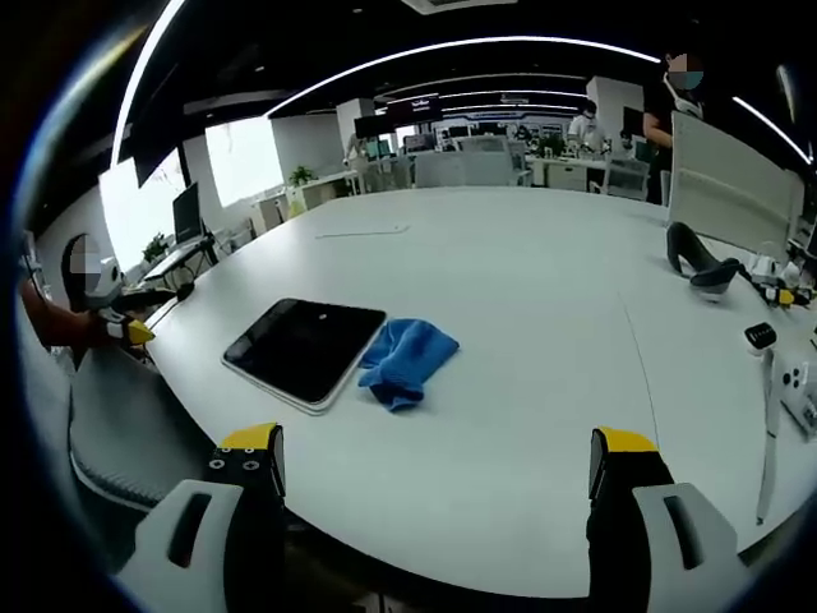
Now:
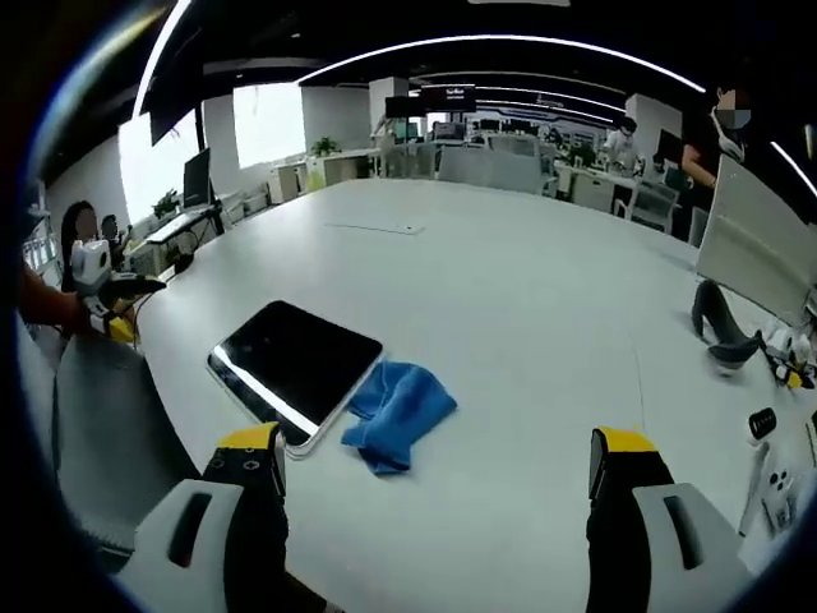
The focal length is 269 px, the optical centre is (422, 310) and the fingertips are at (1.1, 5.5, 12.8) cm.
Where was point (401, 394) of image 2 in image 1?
[408, 337]
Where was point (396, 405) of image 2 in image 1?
[405, 346]
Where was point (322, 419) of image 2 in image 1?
[336, 379]
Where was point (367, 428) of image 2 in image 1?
[379, 367]
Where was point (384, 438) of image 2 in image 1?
[398, 371]
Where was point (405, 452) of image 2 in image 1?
[418, 384]
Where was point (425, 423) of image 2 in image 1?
[433, 361]
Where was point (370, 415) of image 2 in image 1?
[382, 365]
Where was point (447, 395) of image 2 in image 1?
[449, 338]
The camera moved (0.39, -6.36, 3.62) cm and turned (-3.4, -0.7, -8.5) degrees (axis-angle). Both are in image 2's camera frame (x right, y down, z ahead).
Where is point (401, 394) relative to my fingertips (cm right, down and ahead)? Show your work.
Same point in image 1: (408, 337)
Lens distortion: small
With the camera's turn undone = (408, 337) rotated by (3.4, 0.7, 8.5) degrees = (409, 319)
Disparity in y = 319 - 394 = -75 px
Pixels from centre = 319 - 310 = 9 px
Depth = (focal length * move down - pixels from centre * move ahead) / disparity = (269 * (-6.36) - 9 * 3.62) / (-75) = (-1710.84 - 32.58) / (-75) = -1743.42 / (-75) = 23.2 cm
Right of the camera ≈ -1.9 cm
Down from the camera ≈ 7.5 cm
From the fingertips = (right, down, depth) - fingertips = (-1.9, 7.5, 23.2) - (1.1, 5.5, 12.8) = (-3.0, 2.0, 10.4) cm
Between the fingers? no
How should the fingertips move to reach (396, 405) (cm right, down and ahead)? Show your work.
Same point in image 1: (405, 346)
Lens distortion: small
With the camera's turn undone = (405, 346) rotated by (3.4, 0.7, 8.5) degrees = (404, 327)
Disparity in y = 327 - 405 = -78 px
Pixels from centre = 327 - 310 = 17 px
Depth = (focal length * move down - pixels from centre * move ahead) / disparity = (269 * (-6.36) - 17 * 3.62) / (-78) = (-1710.84 - 61.54) / (-78) = -1772.38 / (-78) = 22.7 cm
Right of the camera ≈ -2.3 cm
Down from the camera ≈ 8.4 cm
From the fingertips = (right, down, depth) - fingertips = (-2.3, 8.4, 22.7) - (1.1, 5.5, 12.8) = (-3.4, 2.9, 9.9) cm
Between the fingers? no
